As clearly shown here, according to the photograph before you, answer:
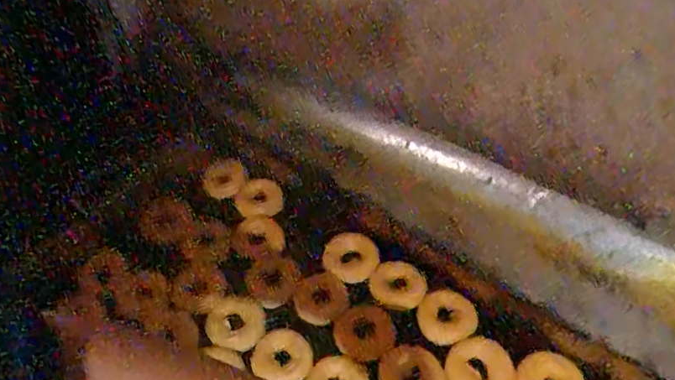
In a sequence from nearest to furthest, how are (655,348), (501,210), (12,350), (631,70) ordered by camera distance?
1. (12,350)
2. (631,70)
3. (655,348)
4. (501,210)

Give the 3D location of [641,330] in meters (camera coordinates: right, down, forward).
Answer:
(0.396, 0.184, 0.732)

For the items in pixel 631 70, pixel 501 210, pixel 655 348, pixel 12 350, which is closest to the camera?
pixel 12 350

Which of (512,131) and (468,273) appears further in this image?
(468,273)

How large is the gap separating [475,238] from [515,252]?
6.0cm

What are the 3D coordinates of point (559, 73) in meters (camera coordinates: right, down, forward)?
(0.272, -0.143, 0.684)

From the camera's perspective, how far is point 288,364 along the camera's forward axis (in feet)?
2.55

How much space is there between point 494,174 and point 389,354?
301 millimetres

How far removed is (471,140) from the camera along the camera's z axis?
0.79 metres

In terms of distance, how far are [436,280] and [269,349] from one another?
0.28 meters

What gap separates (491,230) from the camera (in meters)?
0.83

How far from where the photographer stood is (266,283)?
858mm

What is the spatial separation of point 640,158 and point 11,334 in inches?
28.91

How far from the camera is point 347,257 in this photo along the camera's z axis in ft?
2.93

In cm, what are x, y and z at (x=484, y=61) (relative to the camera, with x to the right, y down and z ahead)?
(18.2, -15.9, 68.6)

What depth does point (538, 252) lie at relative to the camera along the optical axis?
0.80 m

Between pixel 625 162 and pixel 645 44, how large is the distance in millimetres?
156

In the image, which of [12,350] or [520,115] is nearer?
[12,350]

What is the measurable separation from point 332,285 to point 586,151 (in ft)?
1.42

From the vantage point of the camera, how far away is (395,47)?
68.4 centimetres

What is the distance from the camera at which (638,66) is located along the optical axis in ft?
2.14

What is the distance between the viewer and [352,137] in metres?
0.83

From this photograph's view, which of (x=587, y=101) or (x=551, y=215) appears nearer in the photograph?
(x=587, y=101)
